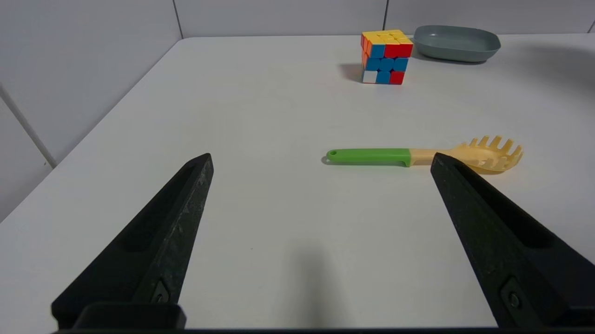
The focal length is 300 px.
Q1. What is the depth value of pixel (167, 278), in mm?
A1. 84 mm.

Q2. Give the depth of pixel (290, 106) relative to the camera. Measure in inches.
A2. 16.3 in.

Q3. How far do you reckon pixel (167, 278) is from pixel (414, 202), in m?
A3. 0.246 m.

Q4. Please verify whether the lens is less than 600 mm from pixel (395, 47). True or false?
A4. True.

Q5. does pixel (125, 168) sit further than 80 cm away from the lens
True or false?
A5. False.

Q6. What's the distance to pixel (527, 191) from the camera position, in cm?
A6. 28.9 cm.

